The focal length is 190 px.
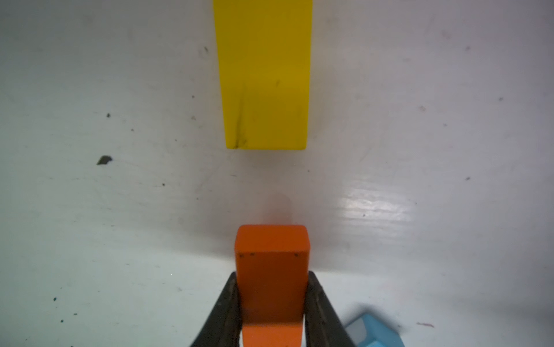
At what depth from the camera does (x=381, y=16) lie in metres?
0.066

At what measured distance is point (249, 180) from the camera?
0.302 feet

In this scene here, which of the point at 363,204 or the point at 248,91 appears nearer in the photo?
the point at 248,91

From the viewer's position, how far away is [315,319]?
70mm

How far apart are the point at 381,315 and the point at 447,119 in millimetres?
102

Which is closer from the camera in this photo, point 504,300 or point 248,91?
point 248,91

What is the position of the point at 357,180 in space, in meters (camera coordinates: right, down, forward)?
(0.037, 0.004, 0.086)

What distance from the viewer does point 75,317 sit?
0.143m

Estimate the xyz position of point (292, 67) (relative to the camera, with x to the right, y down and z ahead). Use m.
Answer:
(0.006, -0.031, 0.062)

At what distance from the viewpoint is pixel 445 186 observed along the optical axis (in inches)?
3.22

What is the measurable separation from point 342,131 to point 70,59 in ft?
0.387

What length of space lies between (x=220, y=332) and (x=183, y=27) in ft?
0.332

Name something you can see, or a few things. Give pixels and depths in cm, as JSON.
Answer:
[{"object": "orange block", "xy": [271, 240], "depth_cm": 7.9}, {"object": "yellow block", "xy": [263, 75], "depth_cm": 6.4}]

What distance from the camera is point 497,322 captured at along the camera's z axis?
3.99 inches

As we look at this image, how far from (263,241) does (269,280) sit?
0.052 ft

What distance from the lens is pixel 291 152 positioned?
0.280 feet

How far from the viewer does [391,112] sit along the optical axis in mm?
75

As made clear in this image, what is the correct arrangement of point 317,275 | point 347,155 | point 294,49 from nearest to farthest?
point 294,49, point 347,155, point 317,275
